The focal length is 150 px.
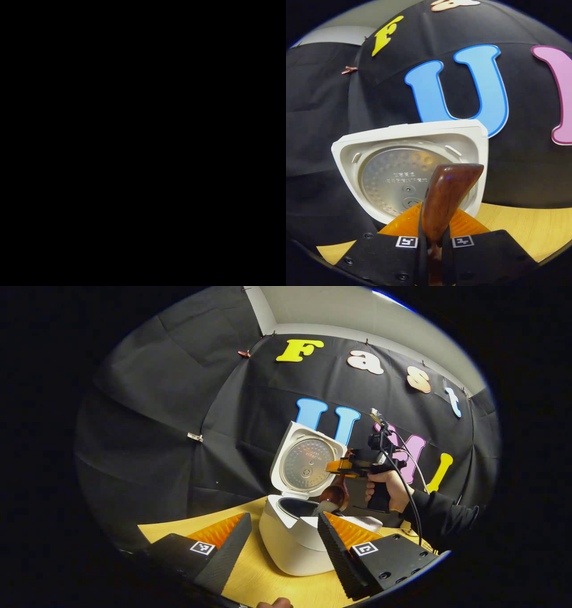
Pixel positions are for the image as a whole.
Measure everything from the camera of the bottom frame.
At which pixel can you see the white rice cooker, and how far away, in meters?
[291,547], 0.185 meters

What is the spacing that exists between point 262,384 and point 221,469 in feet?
2.011

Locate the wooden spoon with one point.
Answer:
(335, 494)

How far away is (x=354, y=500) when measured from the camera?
0.662m

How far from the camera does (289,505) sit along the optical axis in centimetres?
36.6

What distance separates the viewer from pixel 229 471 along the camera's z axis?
29.38 inches

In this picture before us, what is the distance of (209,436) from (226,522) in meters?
0.703

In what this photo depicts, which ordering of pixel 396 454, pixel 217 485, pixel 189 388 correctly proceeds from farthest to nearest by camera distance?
pixel 217 485 > pixel 396 454 > pixel 189 388

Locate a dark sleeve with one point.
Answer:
(443, 517)

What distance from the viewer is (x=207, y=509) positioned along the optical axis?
0.694 m

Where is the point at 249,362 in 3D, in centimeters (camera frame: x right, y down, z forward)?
(-26.5, -72.6, 81.6)

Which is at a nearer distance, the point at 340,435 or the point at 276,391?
the point at 340,435

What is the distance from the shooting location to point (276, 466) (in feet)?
1.342

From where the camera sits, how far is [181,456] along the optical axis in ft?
1.788

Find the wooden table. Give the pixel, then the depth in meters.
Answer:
[179,529], 0.203 meters

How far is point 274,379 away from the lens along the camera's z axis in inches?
29.73

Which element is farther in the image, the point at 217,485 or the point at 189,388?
the point at 217,485

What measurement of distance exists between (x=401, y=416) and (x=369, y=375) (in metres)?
0.326

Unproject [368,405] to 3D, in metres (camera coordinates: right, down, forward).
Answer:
(0.425, -0.267, 0.621)

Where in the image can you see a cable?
[405, 485]

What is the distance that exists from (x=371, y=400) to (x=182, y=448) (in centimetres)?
99.4

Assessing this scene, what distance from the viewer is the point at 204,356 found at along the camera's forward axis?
0.486 m
